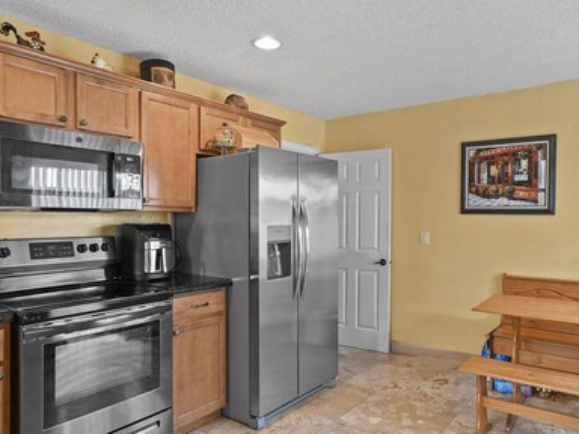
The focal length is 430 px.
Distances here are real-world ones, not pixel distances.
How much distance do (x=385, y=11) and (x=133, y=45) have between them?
166cm

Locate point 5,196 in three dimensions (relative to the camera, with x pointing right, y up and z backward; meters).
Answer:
(-1.40, 0.10, -2.12)

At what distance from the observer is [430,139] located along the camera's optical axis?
167 inches

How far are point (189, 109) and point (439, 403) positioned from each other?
2855 mm

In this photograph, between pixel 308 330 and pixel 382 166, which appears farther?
pixel 382 166

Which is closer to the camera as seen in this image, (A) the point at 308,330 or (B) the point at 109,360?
(B) the point at 109,360

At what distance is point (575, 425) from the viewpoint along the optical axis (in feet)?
7.75

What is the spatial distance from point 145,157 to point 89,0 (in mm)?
924

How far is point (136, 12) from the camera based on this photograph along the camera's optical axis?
243 cm

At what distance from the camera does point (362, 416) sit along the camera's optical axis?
2.95 metres

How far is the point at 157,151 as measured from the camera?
2875 millimetres

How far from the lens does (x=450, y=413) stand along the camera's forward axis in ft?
9.77

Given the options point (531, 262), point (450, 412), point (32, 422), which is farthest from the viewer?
point (531, 262)

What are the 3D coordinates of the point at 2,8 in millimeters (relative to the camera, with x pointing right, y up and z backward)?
(-1571, 1143, -2369)

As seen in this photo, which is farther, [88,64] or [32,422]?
[88,64]

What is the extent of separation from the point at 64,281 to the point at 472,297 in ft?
11.2

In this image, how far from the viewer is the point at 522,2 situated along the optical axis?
89.3 inches

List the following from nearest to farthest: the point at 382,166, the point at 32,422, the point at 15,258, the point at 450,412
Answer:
1. the point at 32,422
2. the point at 15,258
3. the point at 450,412
4. the point at 382,166

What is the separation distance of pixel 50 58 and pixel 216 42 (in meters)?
1.00

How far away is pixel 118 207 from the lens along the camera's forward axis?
102 inches

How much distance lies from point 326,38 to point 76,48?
161cm

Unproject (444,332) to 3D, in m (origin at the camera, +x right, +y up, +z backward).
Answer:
(1.52, -1.13, -4.12)

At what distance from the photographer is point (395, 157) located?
14.6 feet
